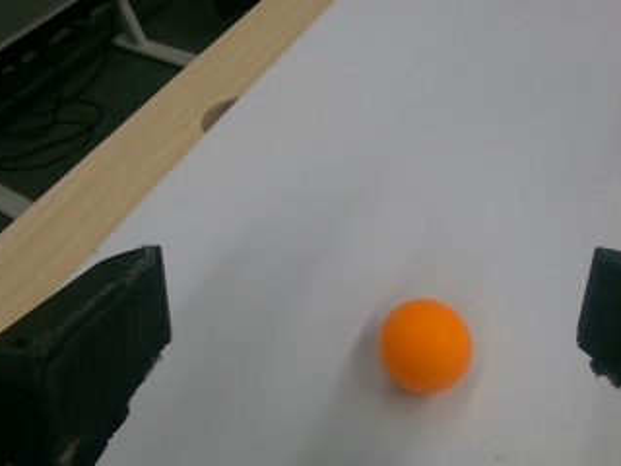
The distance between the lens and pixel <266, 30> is 41.5 cm.
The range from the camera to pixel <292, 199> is 26.9 cm.
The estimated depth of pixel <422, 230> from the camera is 24.3 cm.
